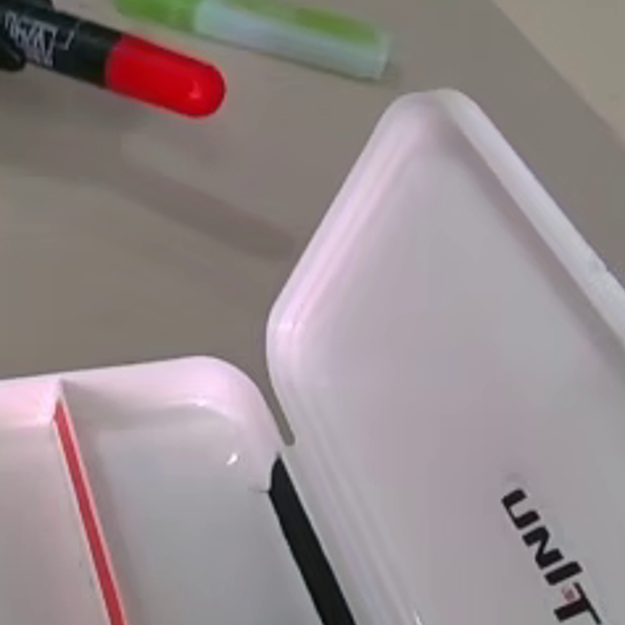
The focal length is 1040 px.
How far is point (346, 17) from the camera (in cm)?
48.6
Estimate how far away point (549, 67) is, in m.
0.496
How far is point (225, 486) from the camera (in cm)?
26.3
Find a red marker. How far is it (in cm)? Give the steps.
Location: (56, 40)
Edges: (0, 21), (222, 99)
Apparent span = √((222 − 0)² + (99 − 21)²) = 235 px
True span ≈ 7.1 cm
Distance from the camera = focal length × true span ÷ apparent span = 1040 × 7.1 ÷ 235 = 31.4 cm
